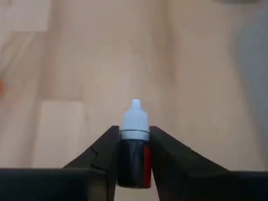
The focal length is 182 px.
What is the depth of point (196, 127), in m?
0.17
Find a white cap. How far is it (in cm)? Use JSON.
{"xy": [135, 120], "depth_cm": 9.7}
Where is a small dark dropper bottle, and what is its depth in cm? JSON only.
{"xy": [134, 159], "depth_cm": 8.8}
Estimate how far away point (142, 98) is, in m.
0.18
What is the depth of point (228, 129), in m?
0.17
